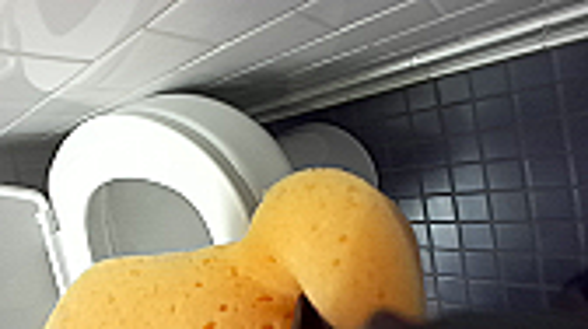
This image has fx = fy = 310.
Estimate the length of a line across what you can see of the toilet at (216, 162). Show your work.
Actual size ≈ 50.8 cm
Opposite edges: (54, 203), (342, 131)
Size in the image = √((342 − 54)² + (203 − 131)²) = 297 px
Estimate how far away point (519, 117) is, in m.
0.479
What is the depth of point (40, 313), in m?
0.475
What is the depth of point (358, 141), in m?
0.643
